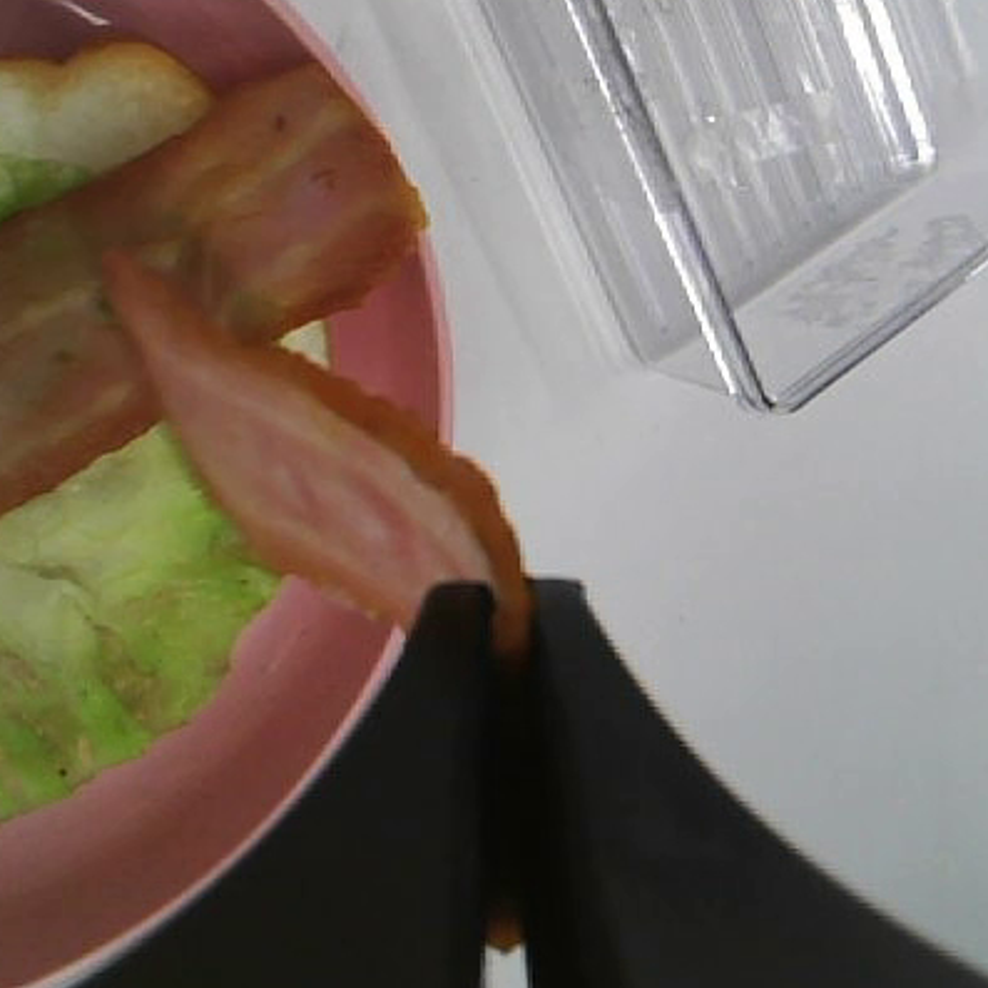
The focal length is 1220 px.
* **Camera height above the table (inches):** 10.2
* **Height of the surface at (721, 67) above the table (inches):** 0.0
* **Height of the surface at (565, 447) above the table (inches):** 0.0
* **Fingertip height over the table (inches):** 6.1
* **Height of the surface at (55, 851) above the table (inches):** 0.6
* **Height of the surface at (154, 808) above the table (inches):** 0.7
